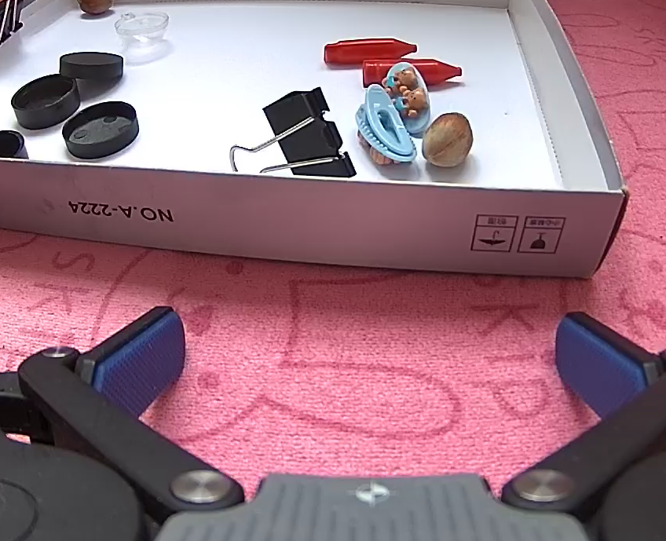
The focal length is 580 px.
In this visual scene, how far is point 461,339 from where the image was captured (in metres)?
0.164

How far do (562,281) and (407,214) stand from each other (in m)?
0.057

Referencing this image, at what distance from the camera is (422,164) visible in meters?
0.219

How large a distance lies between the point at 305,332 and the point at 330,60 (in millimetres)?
159

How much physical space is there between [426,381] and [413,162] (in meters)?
0.096

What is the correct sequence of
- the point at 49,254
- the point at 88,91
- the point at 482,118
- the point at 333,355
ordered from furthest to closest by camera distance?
the point at 88,91
the point at 482,118
the point at 49,254
the point at 333,355

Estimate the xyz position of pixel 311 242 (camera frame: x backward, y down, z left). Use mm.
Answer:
(-176, -8, 6)

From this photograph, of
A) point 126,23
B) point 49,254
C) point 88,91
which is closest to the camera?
point 49,254

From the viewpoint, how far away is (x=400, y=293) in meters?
0.177

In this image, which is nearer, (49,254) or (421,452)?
(421,452)

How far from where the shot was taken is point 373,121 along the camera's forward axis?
0.713 ft

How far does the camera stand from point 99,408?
7.6 cm

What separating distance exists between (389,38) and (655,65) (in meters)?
0.155

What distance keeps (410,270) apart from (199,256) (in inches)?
2.67

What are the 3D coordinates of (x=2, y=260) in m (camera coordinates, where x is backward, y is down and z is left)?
(-0.186, 0.000, 0.118)

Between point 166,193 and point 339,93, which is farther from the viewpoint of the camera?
point 339,93

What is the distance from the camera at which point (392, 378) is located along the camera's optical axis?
0.514 feet

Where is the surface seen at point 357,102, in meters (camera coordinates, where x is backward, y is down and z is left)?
(-0.250, -0.074, -0.011)

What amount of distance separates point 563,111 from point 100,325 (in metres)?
0.186

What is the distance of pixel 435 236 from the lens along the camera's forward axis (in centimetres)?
16.8

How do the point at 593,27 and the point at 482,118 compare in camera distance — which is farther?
the point at 593,27

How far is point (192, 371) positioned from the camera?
0.522 feet

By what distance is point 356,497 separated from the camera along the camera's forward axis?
0.059 metres
